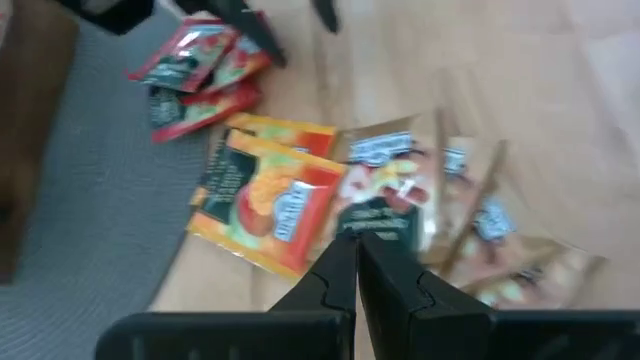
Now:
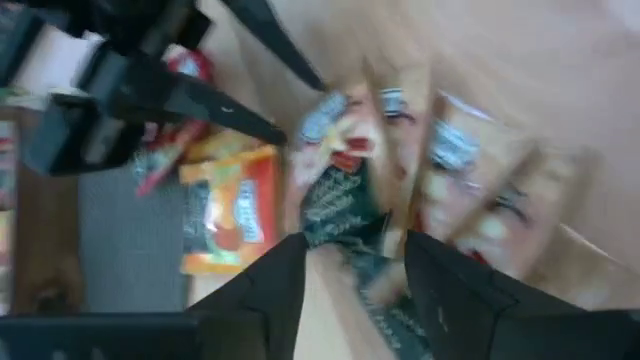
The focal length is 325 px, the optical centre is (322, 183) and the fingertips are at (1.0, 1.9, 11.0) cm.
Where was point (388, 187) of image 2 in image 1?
[433, 239]
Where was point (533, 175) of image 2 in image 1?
[554, 262]
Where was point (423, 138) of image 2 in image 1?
[472, 204]
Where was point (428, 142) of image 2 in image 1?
[475, 208]
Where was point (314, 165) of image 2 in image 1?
[362, 187]
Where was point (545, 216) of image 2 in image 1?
[555, 293]
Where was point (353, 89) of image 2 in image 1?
[420, 137]
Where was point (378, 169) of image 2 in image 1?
[427, 221]
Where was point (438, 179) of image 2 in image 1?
[473, 244]
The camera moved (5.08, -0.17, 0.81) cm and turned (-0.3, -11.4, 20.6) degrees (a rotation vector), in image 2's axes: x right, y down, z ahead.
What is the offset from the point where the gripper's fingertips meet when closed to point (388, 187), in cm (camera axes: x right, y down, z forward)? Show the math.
In image 1: (433, 239)
Lens distortion: small
Corrected for the turn = (433, 239) rotated by (0.3, 11.4, -20.6) degrees = (524, 184)
Shift in x = 524 - 388 = 136 px
Pixels from centre = 524 - 322 = 202 px
Depth = (focal length * move right - pixels from centre * move ahead) / shift = (325 * 5.08 - 202 * 0.81) / 136 = (1651 - 163.62) / 136 = 1487.38 / 136 = 10.9 cm
Right of the camera = (x - centre x) * depth / focal length = (388 - 322) * 10.9 / 325 = 2.2 cm
Down from the camera = (y - centre y) * depth / focal length = (187 - 183) * 10.9 / 325 = 0.1 cm
Offset = (right, down, depth) - fingertips = (2.2, 0.1, 10.9) - (1.0, 1.9, 11.0) = (1.2, -1.8, -0.1) cm
Would closing now pinch that exact spot? maybe
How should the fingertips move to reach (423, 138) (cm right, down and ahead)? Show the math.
In image 1: (472, 204)
Lens distortion: small
Corrected for the turn = (472, 204) rotated by (0.3, 11.4, -20.6) degrees = (555, 131)
Shift in x = 555 - 423 = 132 px
Pixels from centre = 555 - 322 = 233 px
Depth = (focal length * move right - pixels from centre * move ahead) / shift = (325 * 5.08 - 233 * 0.81) / 132 = (1651 - 188.73) / 132 = 1462.27 / 132 = 11.1 cm
Right of the camera = (x - centre x) * depth / focal length = (423 - 322) * 11.1 / 325 = 3.4 cm
Down from the camera = (y - centre y) * depth / focal length = (138 - 183) * 11.1 / 325 = -1.5 cm
Offset = (right, down, depth) - fingertips = (3.4, -1.5, 11.1) - (1.0, 1.9, 11.0) = (2.4, -3.4, 0.1) cm
Would closing now pinch that exact spot? no
